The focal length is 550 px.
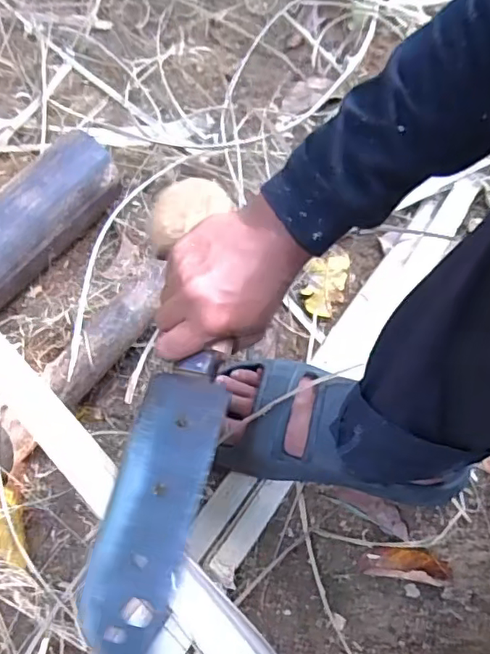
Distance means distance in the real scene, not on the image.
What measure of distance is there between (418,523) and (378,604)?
0.088 metres

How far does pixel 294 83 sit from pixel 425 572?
2.025 ft

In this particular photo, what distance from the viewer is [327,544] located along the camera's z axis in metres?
0.532

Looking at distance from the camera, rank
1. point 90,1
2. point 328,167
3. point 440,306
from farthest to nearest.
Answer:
point 90,1 → point 328,167 → point 440,306

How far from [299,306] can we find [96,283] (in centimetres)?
23.0

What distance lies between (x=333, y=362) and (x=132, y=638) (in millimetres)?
352

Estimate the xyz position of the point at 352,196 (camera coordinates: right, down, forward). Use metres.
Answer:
(0.063, -0.077, 0.377)

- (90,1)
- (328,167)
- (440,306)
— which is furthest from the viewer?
(90,1)

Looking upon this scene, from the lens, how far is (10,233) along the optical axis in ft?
1.743

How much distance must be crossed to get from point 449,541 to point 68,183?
52.1 centimetres

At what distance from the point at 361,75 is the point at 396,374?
0.600 m

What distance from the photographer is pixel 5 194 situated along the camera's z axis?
0.550 meters

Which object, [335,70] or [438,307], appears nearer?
[438,307]

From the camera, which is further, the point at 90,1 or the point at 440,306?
the point at 90,1

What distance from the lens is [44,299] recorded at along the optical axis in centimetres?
60.2

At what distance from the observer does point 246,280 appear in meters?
0.393

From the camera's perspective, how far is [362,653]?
0.491 metres

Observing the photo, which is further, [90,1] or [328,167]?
[90,1]

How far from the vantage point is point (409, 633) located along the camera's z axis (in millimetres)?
505

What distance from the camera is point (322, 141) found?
389 millimetres

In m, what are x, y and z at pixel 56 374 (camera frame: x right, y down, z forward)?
(-0.184, 0.049, 0.515)

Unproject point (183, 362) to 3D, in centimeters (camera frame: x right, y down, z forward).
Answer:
(-4.8, 3.0, 40.8)

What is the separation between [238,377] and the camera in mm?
548
